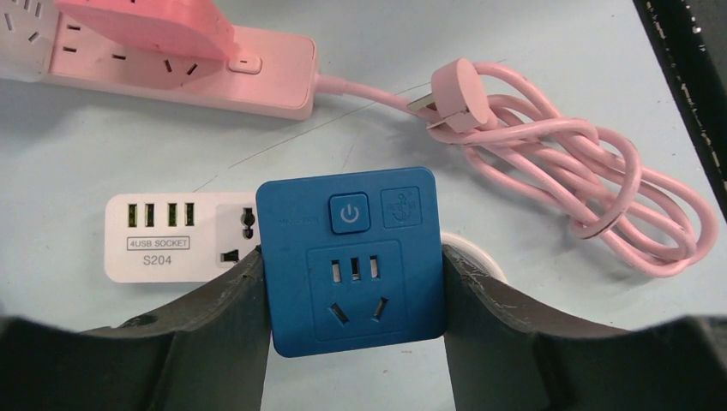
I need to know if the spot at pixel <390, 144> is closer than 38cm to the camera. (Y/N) Y
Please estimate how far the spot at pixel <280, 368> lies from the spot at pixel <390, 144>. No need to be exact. 15cm
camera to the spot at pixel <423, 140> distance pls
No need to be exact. 23cm
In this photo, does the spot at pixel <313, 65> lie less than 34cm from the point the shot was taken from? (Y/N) Y
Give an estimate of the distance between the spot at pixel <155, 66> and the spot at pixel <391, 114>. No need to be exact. 14cm
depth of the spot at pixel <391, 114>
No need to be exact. 23cm
